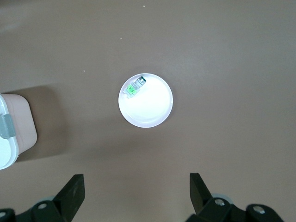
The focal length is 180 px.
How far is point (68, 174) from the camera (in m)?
0.666
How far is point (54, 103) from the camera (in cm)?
63.6
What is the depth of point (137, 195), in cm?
66.7
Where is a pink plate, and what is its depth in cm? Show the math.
Pixel: (154, 109)
Edge pixels: (126, 81), (165, 120)
Size in the image = sqrt((165 - 126)^2 + (120 - 81)^2) = 55 px
Actual size ≈ 18.7 cm
Distance = focal length * actual size / size in the image = 180 * 18.7 / 55 = 61.2 cm
